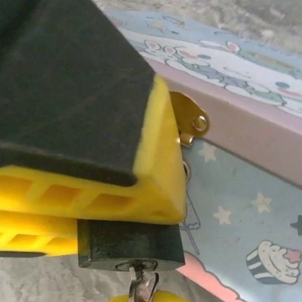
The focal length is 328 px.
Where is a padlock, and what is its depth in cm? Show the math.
Pixel: (131, 245)
Edge pixels: (78, 244), (182, 248)
Apparent span = √((182 − 78)² + (248 − 244)²) = 104 px
True span ≈ 2.8 cm
Distance from the camera = focal length × true span / apparent span = 328 × 2.8 / 104 = 8.8 cm
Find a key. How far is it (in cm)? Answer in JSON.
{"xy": [141, 295], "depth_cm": 8.6}
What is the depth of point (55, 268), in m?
0.173
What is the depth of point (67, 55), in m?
0.068
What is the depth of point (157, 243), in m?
0.087
